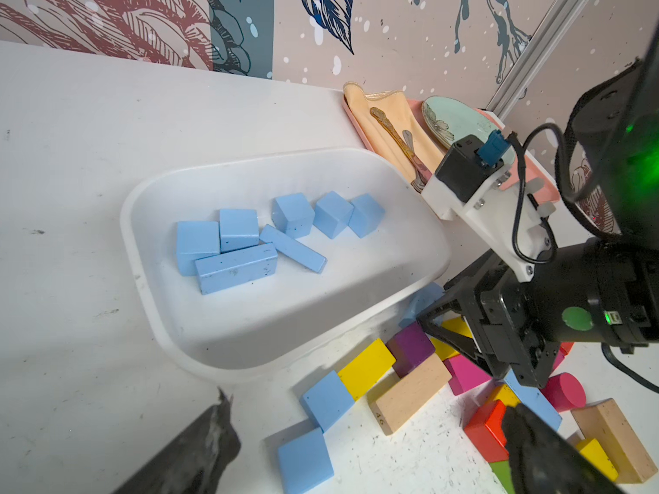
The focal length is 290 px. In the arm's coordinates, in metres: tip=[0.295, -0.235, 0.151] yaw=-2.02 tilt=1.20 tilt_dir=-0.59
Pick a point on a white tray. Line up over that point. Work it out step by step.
White tray: at (233, 334)
Going straight down, the gripper lands at: (297, 464)
Offset right in the image ≈ -0.060 m
Offset up in the image ≈ 0.078 m
Image right, in the arm's axes = (cos(yaw), sin(yaw)) = (cos(-2.02), sin(-2.02)) = (-0.434, -0.901)
Image up, in the arm's axes = (-sin(yaw), cos(yaw)) = (0.901, -0.434)
Move = offset right × image right + offset up × image up = -0.060 × (-0.434, -0.901) + 0.078 × (0.901, -0.434) = (0.096, 0.020) m
Target = tip + move = (0.295, -0.235) + (0.096, 0.020) = (0.391, -0.215) m
Distance to move = √(0.096² + 0.020²) = 0.098 m
Lined up before moving (within 0.02 m)? 0.098 ≥ 0.02, so no
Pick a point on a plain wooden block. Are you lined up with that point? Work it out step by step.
Plain wooden block: at (601, 420)
Going straight down, the gripper lands at: (297, 464)
Offset right in the image ≈ 0.278 m
Offset up in the image ≈ 0.041 m
Image right, in the arm's axes = (cos(yaw), sin(yaw)) = (cos(-2.02), sin(-2.02)) = (-0.434, -0.901)
Image up, in the arm's axes = (-sin(yaw), cos(yaw)) = (0.901, -0.434)
Move = offset right × image right + offset up × image up = 0.278 × (-0.434, -0.901) + 0.041 × (0.901, -0.434) = (-0.084, -0.268) m
Target = tip + move = (0.295, -0.235) + (-0.084, -0.268) = (0.211, -0.503) m
Distance to move = √((-0.084)² + (-0.268)²) = 0.281 m
Lined up (within 0.02 m)? 0.281 ≥ 0.02, so no
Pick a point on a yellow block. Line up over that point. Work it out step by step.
Yellow block: at (374, 361)
Going straight down, the gripper lands at: (297, 464)
Offset right in the image ≈ 0.054 m
Offset up in the image ≈ 0.069 m
Image right, in the arm's axes = (cos(yaw), sin(yaw)) = (cos(-2.02), sin(-2.02)) = (-0.434, -0.901)
Image up, in the arm's axes = (-sin(yaw), cos(yaw)) = (0.901, -0.434)
Move = offset right × image right + offset up × image up = 0.054 × (-0.434, -0.901) + 0.069 × (0.901, -0.434) = (0.039, -0.079) m
Target = tip + move = (0.295, -0.235) + (0.039, -0.079) = (0.334, -0.314) m
Distance to move = √(0.039² + (-0.079)²) = 0.088 m
Lined up before moving (within 0.02 m)? 0.088 ≥ 0.02, so no
